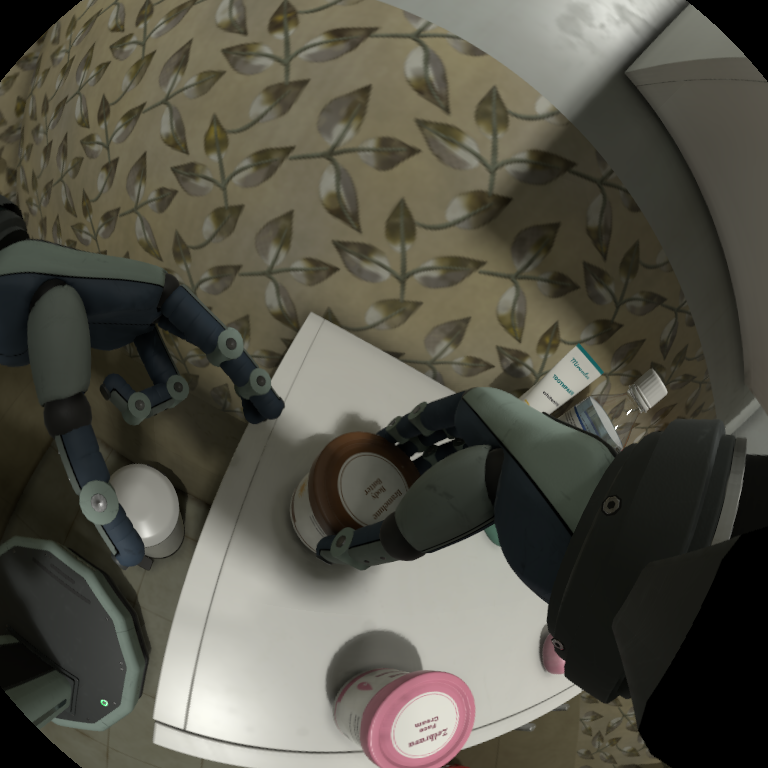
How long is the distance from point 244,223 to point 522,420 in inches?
12.30

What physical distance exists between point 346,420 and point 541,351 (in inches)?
9.81

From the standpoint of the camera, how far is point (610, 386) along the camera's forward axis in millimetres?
348

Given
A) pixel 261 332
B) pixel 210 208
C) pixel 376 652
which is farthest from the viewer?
pixel 261 332

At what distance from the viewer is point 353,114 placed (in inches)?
7.06

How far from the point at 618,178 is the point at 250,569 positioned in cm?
44.2

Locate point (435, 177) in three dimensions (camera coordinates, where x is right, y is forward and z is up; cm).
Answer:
(4.6, 21.5, 18.4)

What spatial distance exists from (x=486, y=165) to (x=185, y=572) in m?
1.158

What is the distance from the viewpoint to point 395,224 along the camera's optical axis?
0.250m

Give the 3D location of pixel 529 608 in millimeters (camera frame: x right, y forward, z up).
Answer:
(149, 213, -229)

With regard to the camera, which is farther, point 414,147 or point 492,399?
point 414,147

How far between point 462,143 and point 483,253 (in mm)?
111

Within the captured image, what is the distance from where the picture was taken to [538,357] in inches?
13.11

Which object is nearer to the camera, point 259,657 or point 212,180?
point 259,657

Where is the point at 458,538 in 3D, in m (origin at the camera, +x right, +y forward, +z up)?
(0.022, 0.077, -0.045)

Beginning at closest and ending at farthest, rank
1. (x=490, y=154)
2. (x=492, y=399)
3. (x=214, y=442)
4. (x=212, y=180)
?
(x=492, y=399)
(x=490, y=154)
(x=212, y=180)
(x=214, y=442)

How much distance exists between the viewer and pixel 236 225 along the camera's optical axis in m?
0.255

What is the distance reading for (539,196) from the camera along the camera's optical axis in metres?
0.210

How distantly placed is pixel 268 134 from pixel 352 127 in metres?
0.081

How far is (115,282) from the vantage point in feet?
0.221

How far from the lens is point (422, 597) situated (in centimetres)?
17.8

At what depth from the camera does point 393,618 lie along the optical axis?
15.7 cm

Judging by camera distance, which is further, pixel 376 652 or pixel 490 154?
pixel 490 154
